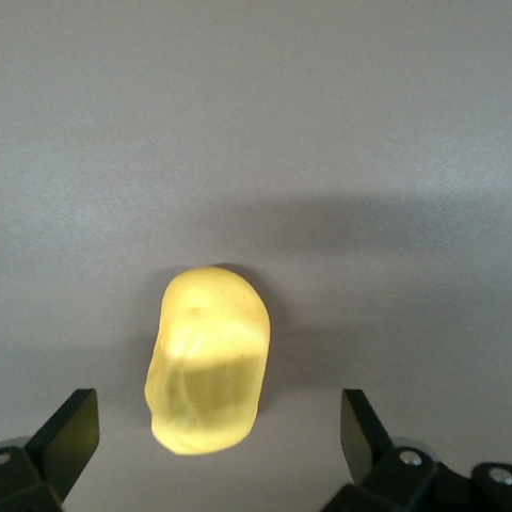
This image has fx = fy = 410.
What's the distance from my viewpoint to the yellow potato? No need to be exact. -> 7 inches.
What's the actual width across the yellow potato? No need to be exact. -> 2 inches.
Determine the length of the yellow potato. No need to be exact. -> 3 inches.
